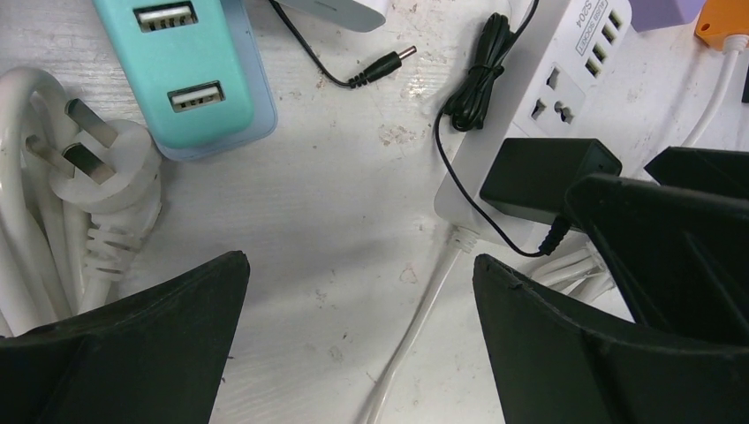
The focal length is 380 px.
Q1. How far in the gripper's pointing direction does the plug located at 542,177 lie beyond the fingertips?
A1. 3.7 cm

Q2. Does reaching the plug located at 542,177 mean moving the hand left or right?
A2. right

